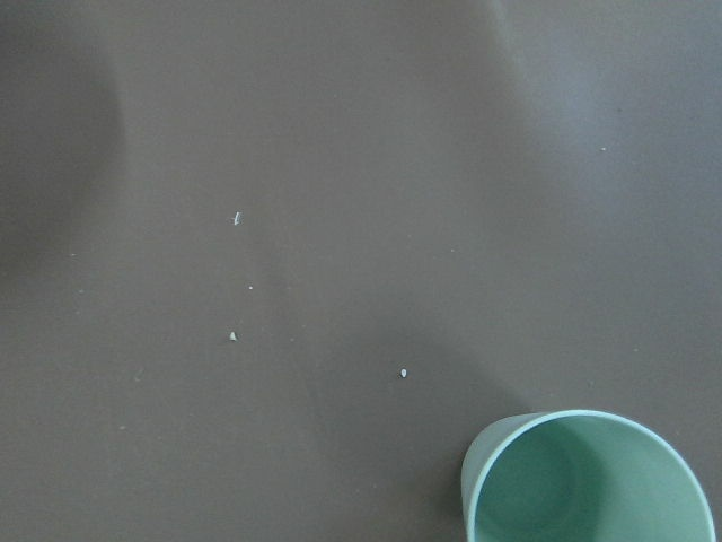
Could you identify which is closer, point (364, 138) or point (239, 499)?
point (239, 499)

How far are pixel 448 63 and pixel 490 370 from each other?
0.162 meters

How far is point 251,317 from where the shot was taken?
26.2 cm

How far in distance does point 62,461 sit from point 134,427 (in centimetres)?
3.8

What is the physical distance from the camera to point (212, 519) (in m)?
0.246

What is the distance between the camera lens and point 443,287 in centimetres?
26.1

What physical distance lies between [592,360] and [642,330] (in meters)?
0.029

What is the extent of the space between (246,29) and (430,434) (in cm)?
23.5

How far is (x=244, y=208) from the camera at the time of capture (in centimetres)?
27.1

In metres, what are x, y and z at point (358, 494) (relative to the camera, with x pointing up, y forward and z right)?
(-0.103, 0.246, -0.002)

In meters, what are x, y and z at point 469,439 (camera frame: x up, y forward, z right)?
(-0.078, 0.249, 0.051)

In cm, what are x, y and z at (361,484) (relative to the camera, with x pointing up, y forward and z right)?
(-9.9, 24.6, 0.0)

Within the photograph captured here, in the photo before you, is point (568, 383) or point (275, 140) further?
point (275, 140)

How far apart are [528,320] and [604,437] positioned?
0.070 meters

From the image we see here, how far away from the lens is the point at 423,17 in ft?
0.940

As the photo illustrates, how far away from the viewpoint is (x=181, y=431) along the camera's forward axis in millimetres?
253

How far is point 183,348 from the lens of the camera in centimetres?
26.0

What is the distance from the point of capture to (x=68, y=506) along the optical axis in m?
0.249

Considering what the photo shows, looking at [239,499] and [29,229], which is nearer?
[239,499]

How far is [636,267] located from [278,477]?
0.202m

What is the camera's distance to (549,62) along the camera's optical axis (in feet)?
0.916
